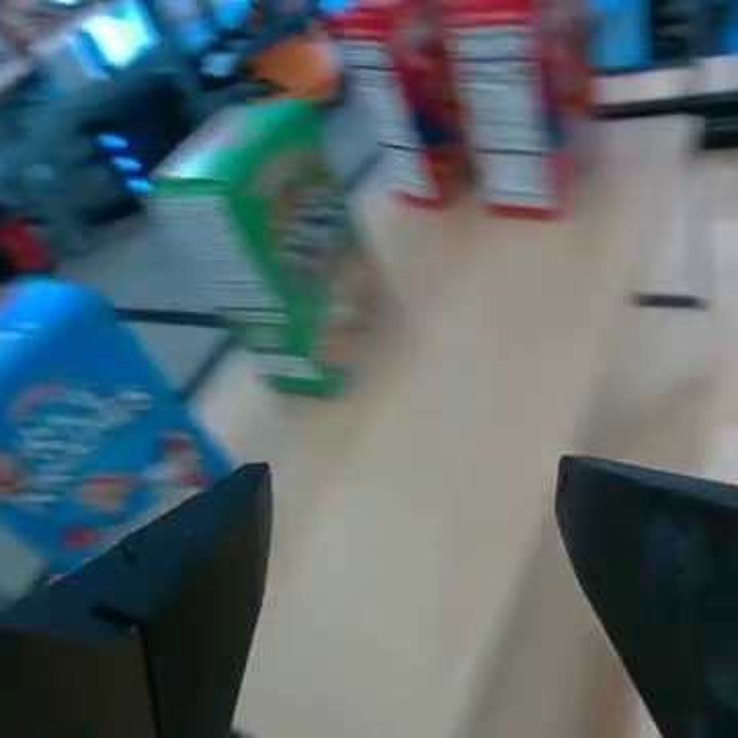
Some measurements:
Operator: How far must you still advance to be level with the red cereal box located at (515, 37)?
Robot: Around 0.241 m
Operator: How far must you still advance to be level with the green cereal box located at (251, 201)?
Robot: Around 0.181 m
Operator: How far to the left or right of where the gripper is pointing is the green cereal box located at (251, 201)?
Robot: Left by 0.051 m
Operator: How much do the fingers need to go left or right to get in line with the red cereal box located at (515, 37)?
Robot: Right by 0.064 m
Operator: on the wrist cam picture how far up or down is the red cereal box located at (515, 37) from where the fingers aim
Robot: Up by 0.098 m
